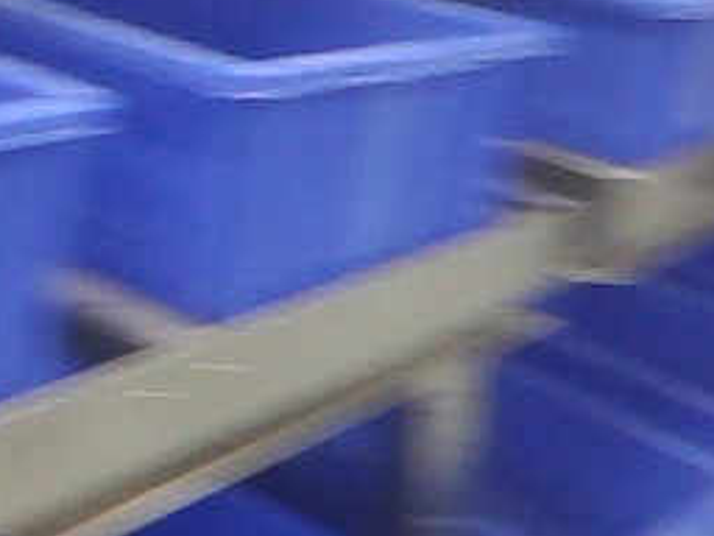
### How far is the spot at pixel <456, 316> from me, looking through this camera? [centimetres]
100.8 centimeters

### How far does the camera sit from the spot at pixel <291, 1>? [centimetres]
107.9 centimeters

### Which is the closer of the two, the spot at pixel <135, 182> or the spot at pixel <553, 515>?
the spot at pixel <135, 182>

